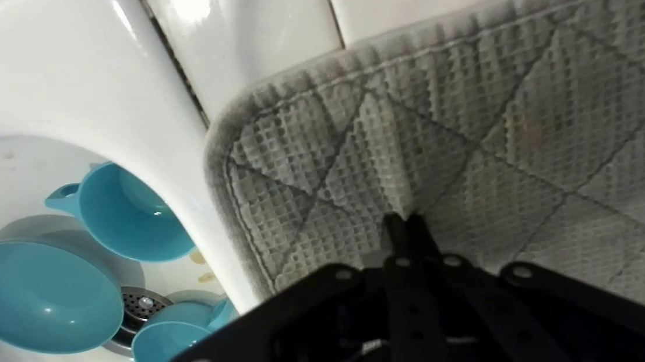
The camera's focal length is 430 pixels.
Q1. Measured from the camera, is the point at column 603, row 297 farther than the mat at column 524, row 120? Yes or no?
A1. No

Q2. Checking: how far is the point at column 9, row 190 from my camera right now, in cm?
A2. ~37.2cm

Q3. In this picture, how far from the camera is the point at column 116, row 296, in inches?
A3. ~16.6in

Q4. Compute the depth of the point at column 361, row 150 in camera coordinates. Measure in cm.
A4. ~15.9cm

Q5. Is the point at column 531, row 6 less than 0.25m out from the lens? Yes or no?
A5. Yes

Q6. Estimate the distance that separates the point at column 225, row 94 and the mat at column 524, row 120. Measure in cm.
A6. ~10.8cm

